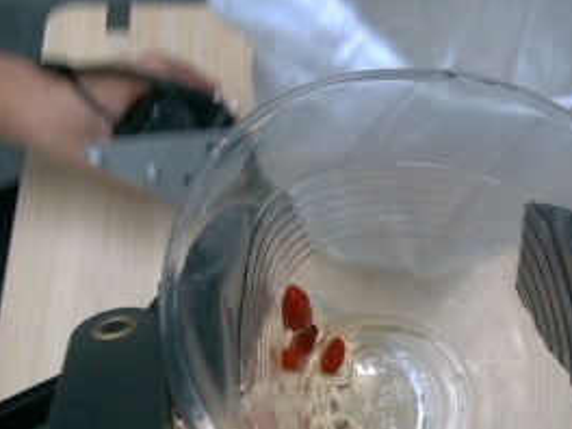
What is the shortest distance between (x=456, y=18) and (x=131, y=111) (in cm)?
25.2

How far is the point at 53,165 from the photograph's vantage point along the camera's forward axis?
0.424 m

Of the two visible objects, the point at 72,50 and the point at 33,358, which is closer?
the point at 33,358

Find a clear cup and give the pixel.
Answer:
(425, 269)

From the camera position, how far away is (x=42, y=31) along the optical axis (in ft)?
4.435

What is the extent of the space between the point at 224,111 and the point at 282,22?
90 mm

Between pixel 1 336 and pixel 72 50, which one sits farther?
pixel 72 50

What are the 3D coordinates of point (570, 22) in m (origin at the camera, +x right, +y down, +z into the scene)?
(0.187, -0.126, 0.282)

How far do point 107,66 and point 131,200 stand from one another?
13.3 cm

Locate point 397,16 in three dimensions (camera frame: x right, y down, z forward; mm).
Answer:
(86, -153, 351)

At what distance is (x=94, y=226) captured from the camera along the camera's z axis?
15.82 inches

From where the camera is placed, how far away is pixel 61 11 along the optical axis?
506mm

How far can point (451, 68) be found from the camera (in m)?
0.390

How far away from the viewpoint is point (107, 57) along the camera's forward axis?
482mm

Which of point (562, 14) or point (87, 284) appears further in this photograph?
point (87, 284)

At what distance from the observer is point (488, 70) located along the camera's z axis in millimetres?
367

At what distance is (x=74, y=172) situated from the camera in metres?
0.422

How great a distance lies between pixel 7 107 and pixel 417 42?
0.304 meters
